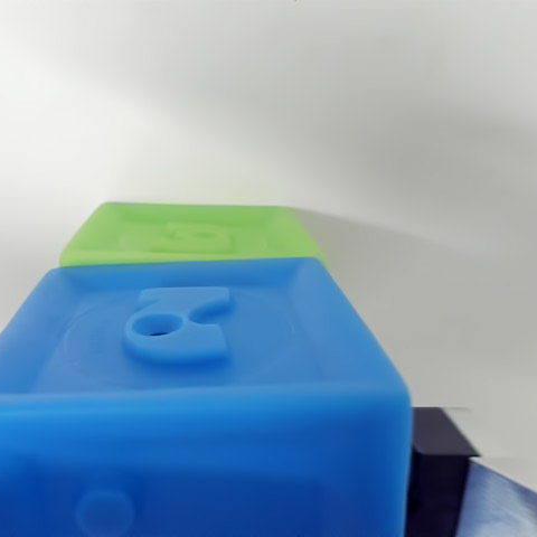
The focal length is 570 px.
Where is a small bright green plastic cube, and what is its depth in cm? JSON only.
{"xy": [122, 232], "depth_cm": 13.9}
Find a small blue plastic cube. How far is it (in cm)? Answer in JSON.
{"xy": [134, 452], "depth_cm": 7.2}
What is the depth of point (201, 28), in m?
0.15
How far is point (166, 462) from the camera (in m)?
0.07
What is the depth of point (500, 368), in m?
0.18
